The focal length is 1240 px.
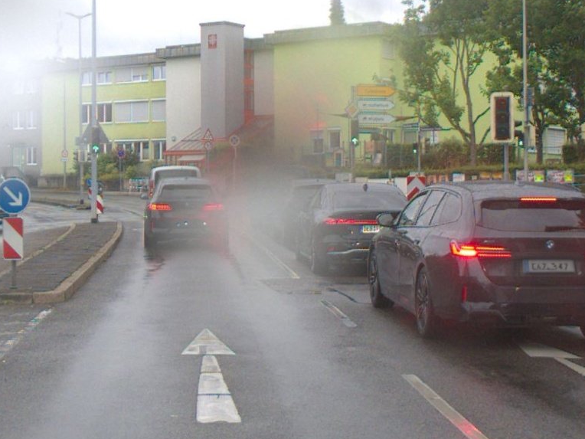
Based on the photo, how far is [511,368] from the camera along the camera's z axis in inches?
448

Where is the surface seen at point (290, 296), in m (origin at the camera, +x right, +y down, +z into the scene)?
(-0.03, 0.94, 15.86)

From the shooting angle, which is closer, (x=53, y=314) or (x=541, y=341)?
(x=541, y=341)

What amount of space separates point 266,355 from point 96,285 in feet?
24.4

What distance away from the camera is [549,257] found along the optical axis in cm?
1150

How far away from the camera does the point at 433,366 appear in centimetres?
1033

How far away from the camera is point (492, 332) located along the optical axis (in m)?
11.6

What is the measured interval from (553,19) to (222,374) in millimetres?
61602

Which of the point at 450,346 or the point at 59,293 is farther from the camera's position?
the point at 59,293

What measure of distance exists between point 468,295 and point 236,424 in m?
4.10

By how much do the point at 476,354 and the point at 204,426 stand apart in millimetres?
4463

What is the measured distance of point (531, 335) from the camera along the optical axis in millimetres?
11539

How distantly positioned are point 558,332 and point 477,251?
1.03 meters

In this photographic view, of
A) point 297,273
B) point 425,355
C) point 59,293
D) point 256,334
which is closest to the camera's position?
point 425,355

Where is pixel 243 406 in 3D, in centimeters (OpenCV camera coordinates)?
(-33, 117, 814)

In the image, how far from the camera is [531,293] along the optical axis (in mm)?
11402

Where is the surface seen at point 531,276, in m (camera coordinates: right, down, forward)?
(2.16, 0.49, 11.46)

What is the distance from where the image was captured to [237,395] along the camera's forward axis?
28.5 ft

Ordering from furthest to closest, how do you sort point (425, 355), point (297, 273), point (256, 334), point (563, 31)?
point (563, 31)
point (297, 273)
point (256, 334)
point (425, 355)

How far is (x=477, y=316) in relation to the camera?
11.5 m

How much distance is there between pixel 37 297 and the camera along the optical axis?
15087 millimetres

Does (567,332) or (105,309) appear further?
(105,309)

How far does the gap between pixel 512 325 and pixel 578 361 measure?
64 cm
